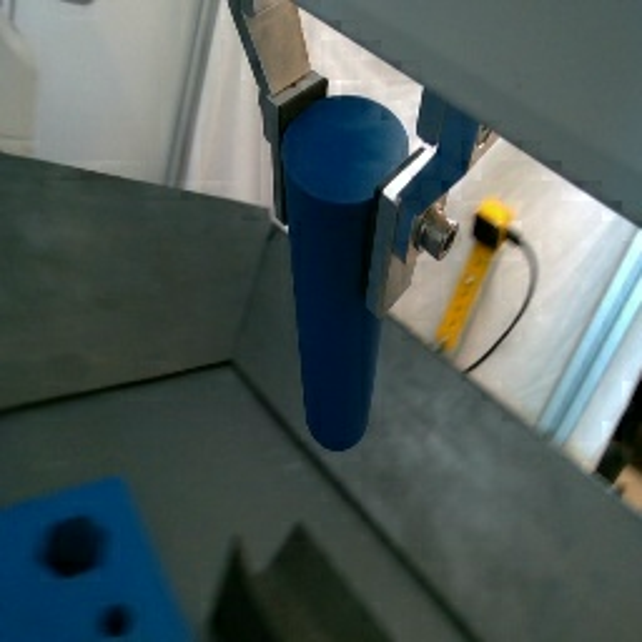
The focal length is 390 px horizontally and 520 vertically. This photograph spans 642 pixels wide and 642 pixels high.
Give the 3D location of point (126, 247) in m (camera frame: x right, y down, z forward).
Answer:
(-0.242, -0.075, 0.506)

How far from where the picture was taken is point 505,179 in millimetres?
592

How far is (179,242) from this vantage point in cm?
57.1

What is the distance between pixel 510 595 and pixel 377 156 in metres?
0.45

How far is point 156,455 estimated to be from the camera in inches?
17.01

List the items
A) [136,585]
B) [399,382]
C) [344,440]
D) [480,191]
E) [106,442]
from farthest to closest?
[480,191] > [399,382] > [106,442] > [136,585] > [344,440]

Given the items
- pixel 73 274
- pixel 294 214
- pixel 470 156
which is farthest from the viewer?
pixel 73 274

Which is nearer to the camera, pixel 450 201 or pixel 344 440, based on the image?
pixel 344 440

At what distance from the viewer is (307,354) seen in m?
0.17

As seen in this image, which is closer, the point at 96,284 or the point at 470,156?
the point at 470,156

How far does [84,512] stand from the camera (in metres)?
0.29

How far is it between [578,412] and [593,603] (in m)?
0.18

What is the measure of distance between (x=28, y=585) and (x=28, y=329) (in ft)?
0.78

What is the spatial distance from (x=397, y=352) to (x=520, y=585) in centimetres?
25.8

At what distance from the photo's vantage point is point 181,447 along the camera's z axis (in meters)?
0.46

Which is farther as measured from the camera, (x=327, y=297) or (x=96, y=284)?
(x=96, y=284)

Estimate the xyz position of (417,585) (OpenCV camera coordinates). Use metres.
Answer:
(0.120, 0.226, 0.449)

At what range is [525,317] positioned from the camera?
0.58m

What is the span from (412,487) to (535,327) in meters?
0.27

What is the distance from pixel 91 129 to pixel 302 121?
0.91 m

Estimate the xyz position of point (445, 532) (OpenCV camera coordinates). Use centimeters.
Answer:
(15.7, 18.7, 46.5)

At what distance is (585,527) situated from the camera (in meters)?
0.44

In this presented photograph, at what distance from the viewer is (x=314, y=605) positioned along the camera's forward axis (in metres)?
0.36
